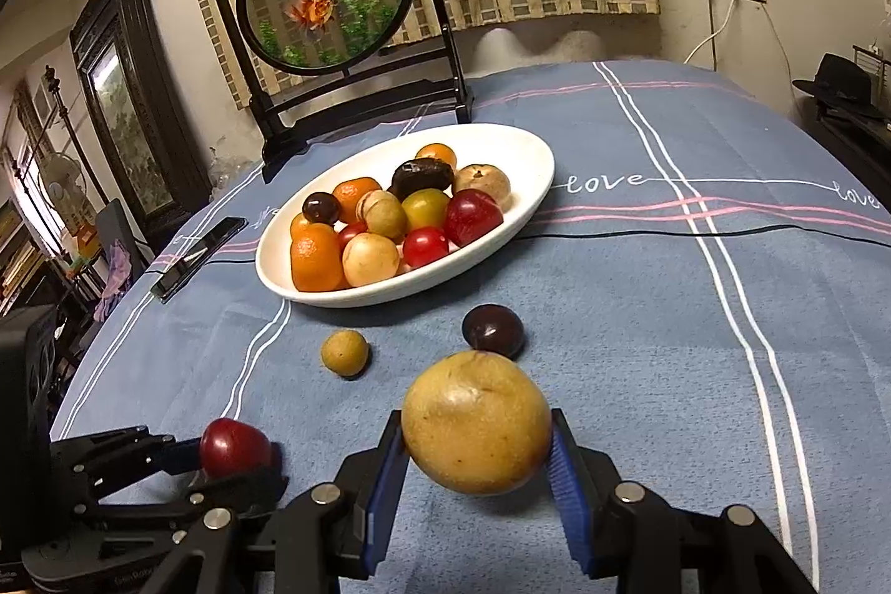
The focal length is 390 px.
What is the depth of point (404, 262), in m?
0.25
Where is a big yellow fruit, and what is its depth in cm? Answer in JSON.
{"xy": [476, 421], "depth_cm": 9.8}
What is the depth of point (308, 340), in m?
0.24
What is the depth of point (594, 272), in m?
0.22
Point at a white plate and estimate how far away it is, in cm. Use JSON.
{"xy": [514, 150], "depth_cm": 31.5}
